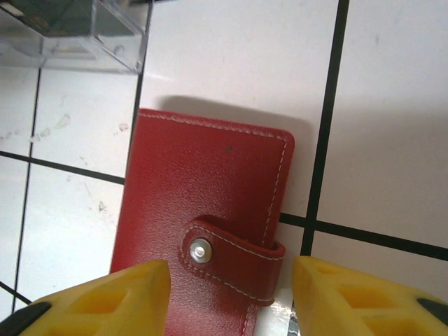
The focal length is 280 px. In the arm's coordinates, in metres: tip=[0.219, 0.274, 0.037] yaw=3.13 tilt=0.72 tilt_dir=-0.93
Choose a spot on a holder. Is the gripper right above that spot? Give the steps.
Holder: pixel (203, 210)
Spot straight below the gripper: (240, 267)
Offset right in the picture ≈ -0.016 m
Offset up in the picture ≈ 0.021 m
Picture right, in the arm's axes = (cos(yaw), sin(yaw)) = (cos(3.13), sin(3.13)) = (-1.000, 0.012)
Picture up, in the arm's axes = (-sin(yaw), cos(yaw)) = (-0.012, -1.000)
Move = offset right × picture right + offset up × picture up = -0.016 × (-1.000, 0.012) + 0.021 × (-0.012, -1.000) = (0.016, -0.021) m
Goal = tip + move = (0.219, 0.274) + (0.016, -0.021) = (0.235, 0.253) m
Length of the move = √(0.016² + (-0.021)²) = 0.026 m
Lined up (within 0.02 m)? 0.026 ≥ 0.02, so no
